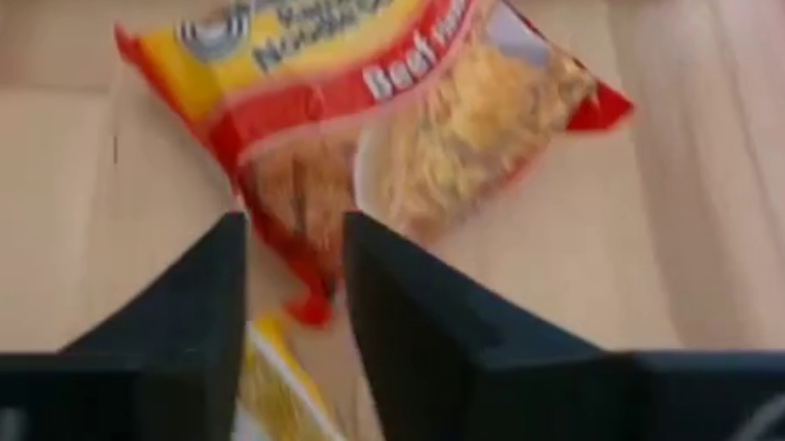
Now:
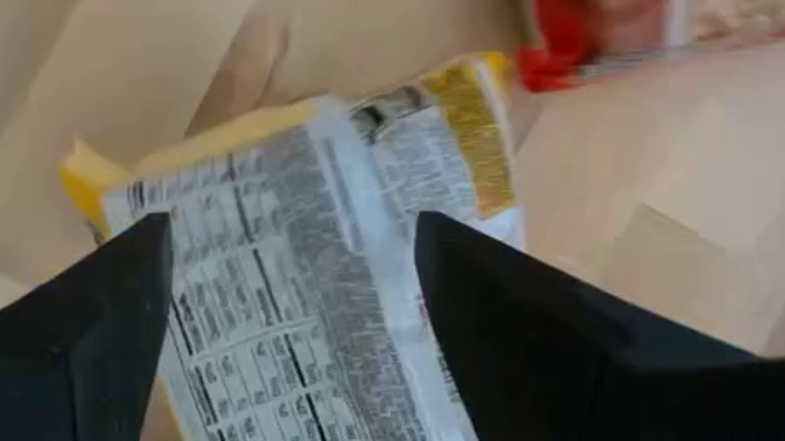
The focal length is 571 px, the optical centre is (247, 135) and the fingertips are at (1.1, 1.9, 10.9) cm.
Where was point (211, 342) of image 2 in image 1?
out of view
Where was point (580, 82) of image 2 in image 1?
[344, 307]
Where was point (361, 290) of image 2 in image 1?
out of view
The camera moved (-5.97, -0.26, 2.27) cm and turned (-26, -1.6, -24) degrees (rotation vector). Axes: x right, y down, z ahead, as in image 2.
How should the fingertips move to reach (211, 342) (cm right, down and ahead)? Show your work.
Same point in image 1: out of view, so can't triangulate
Depth by eye ~ 12.1 cm
Right of the camera = (x - centre x) * depth / focal length = (211 - 247) * 12.1 / 571 = -0.8 cm
Down from the camera = (y - centre y) * depth / focal length = (342 - 135) * 12.1 / 571 = 4.4 cm
From the fingertips = (right, down, depth) - fingertips = (-0.8, 4.4, 12.1) - (1.1, 1.9, 10.9) = (-1.9, 2.5, 1.2) cm
Between the fingers? no
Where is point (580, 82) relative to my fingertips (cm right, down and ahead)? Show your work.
Same point in image 1: (344, 307)
Lens distortion: small
Corrected for the turn = (344, 307) rotated by (26, 1.6, 24) degrees = (333, 77)
Shift in x = 333 - 580 = -247 px
Pixels from centre = 333 - 247 = 86 px
Depth = (focal length * move right - pixels from centre * move ahead) / shift = (571 * (-5.97) - 86 * 2.27) / (-247) = (-3408.87 - 195.22) / (-247) = -3604.09 / (-247) = 14.6 cm
Right of the camera = (x - centre x) * depth / focal length = (580 - 247) * 14.6 / 571 = 8.5 cm
Down from the camera = (y - centre y) * depth / focal length = (82 - 135) * 14.6 / 571 = -1.4 cm
From the fingertips = (right, down, depth) - fingertips = (8.5, -1.4, 14.6) - (1.1, 1.9, 10.9) = (7.4, -3.3, 3.7) cm
Between the fingers? no
